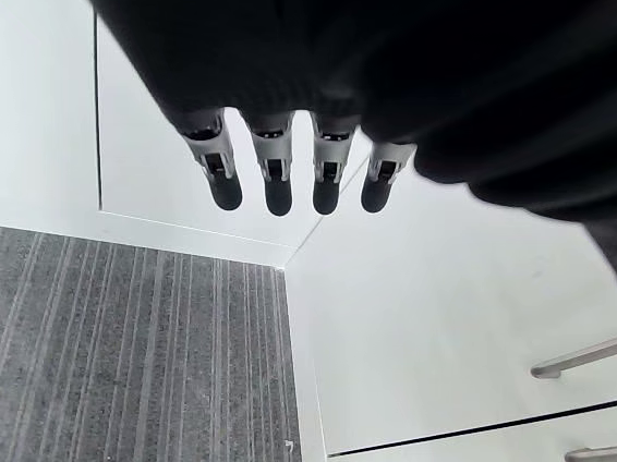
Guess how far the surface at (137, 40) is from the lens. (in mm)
around 72 millimetres

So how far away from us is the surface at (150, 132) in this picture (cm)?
around 51.2 centimetres

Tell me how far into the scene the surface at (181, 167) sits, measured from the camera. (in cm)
around 56.2 centimetres

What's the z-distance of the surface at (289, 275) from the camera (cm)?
around 78.8 centimetres

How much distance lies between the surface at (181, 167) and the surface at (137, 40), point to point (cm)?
around 52.3 centimetres

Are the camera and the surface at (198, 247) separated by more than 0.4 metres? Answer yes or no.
yes

